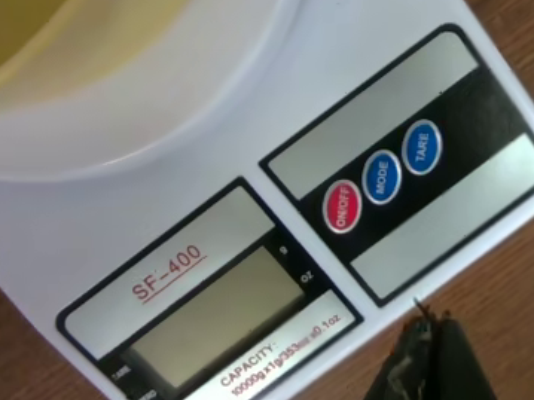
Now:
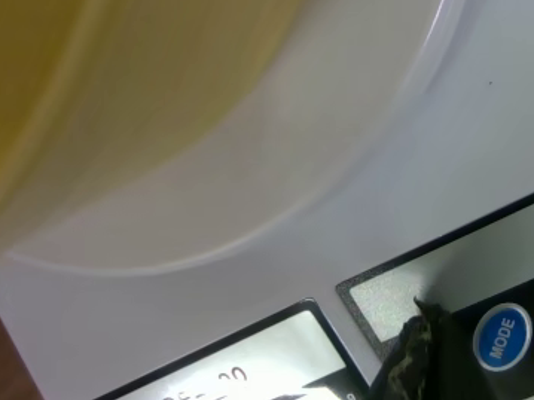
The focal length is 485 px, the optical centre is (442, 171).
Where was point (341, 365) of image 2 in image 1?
[271, 225]
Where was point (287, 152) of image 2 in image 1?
[208, 57]
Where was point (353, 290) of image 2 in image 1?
[270, 163]
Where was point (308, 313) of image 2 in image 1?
[240, 188]
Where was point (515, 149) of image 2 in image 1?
[363, 42]
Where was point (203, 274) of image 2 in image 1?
[154, 175]
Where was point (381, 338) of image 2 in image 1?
[298, 197]
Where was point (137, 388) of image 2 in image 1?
[109, 283]
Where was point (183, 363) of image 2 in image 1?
[147, 253]
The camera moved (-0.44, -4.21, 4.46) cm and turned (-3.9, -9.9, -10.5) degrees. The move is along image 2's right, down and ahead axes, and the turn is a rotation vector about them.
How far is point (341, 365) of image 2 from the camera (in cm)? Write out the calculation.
Match in image 1: (271, 225)
Lens distortion: small
Corrected for the turn = (271, 225) rotated by (3.9, 9.9, 10.5) degrees = (357, 167)
Shift in y = 167 - 365 = -198 px
Pixels from centre = 167 - 171 = -4 px
Depth = (focal length · move down - pixels from centre · move ahead) / shift = (485 · (-4.21) - (-4) · 4.46) / (-198) = (-2041.85 - (-17.84)) / (-198) = -2024.01 / (-198) = 10.2 cm
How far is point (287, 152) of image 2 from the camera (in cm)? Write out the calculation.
Match in image 1: (208, 57)
Lens distortion: small
Corrected for the turn = (208, 57) rotated by (3.9, 9.9, 10.5) degrees = (326, -2)
Shift in y = -2 - 152 = -154 px
Pixels from centre = -2 - 171 = -173 px
Depth = (focal length · move down - pixels from centre · move ahead) / shift = (485 · (-4.21) - (-173) · 4.46) / (-154) = (-2041.85 - (-771.58)) / (-154) = -1270.27 / (-154) = 8.2 cm
